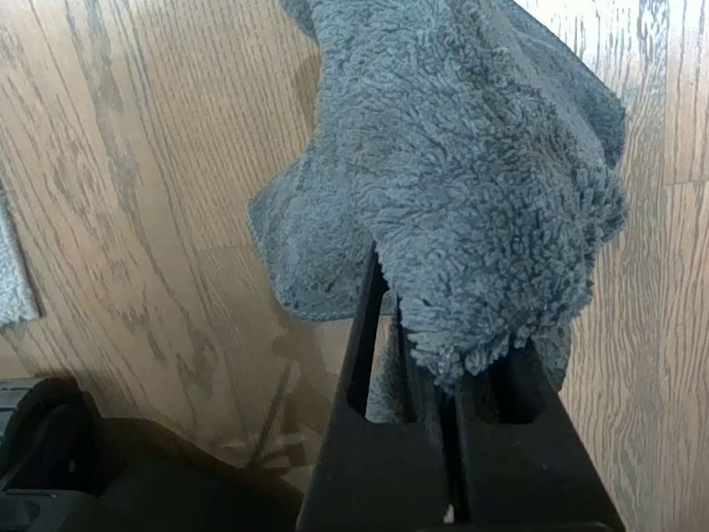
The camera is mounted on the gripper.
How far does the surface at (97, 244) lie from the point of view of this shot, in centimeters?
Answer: I'd estimate 49.6cm.
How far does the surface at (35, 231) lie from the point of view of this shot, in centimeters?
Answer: I'd estimate 49.4cm.
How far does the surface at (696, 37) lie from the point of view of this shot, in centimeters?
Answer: I'd estimate 41.3cm.
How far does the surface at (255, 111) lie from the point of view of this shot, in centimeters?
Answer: I'd estimate 44.8cm.
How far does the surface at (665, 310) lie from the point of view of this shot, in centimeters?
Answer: I'd estimate 49.9cm.
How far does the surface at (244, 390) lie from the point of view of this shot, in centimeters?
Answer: I'd estimate 54.6cm.
